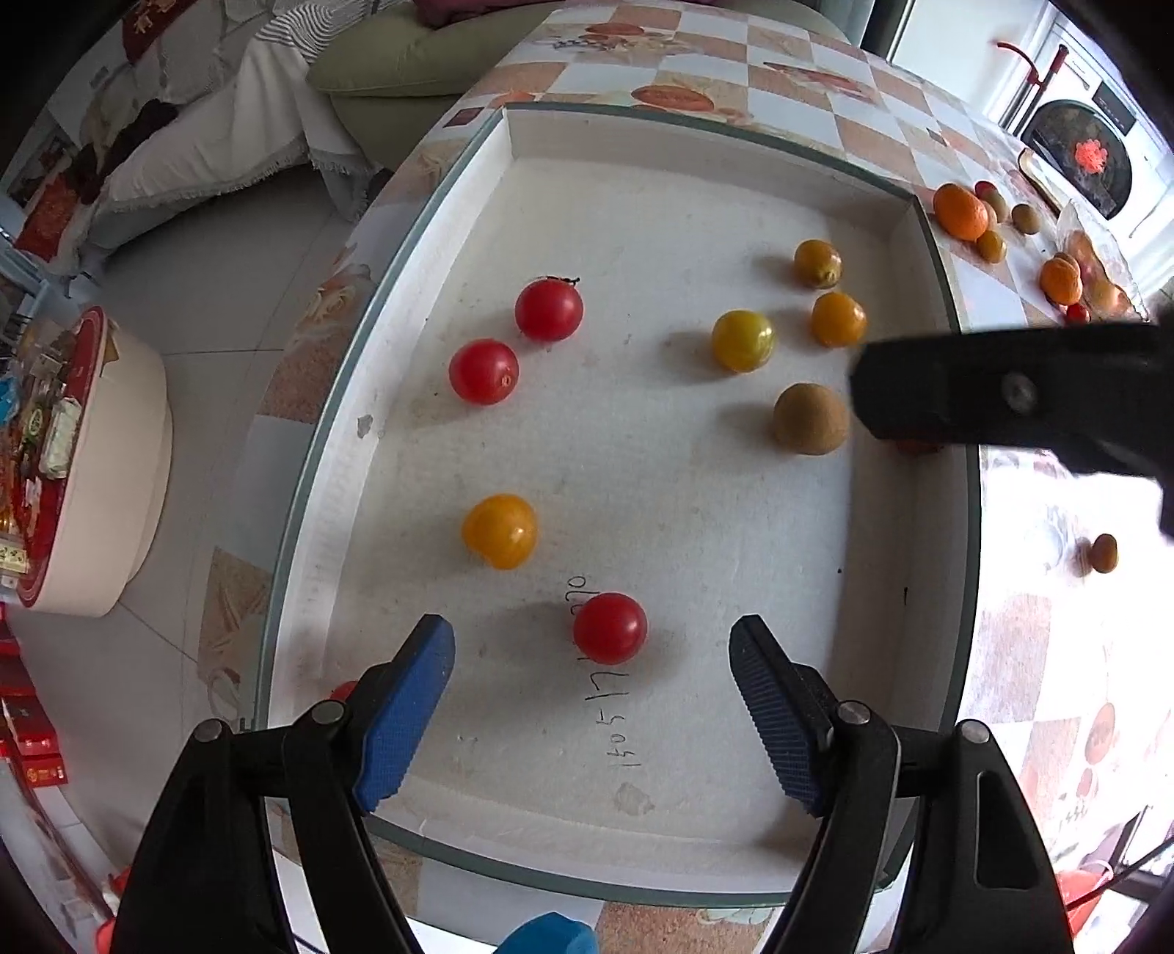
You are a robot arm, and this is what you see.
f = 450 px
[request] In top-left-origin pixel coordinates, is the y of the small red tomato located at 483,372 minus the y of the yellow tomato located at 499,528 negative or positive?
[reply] Negative.
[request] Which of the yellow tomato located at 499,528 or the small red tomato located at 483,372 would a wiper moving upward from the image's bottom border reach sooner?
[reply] The yellow tomato.
